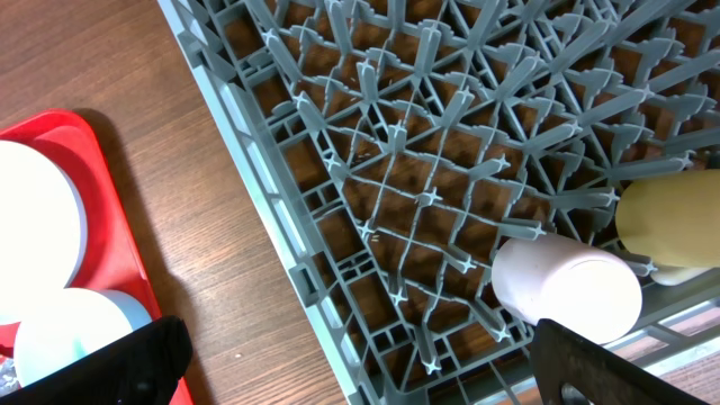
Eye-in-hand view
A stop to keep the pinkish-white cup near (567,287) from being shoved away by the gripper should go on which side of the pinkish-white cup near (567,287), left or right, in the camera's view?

right

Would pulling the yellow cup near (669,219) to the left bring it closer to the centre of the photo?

yes

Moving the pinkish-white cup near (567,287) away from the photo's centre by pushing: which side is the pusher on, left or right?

left

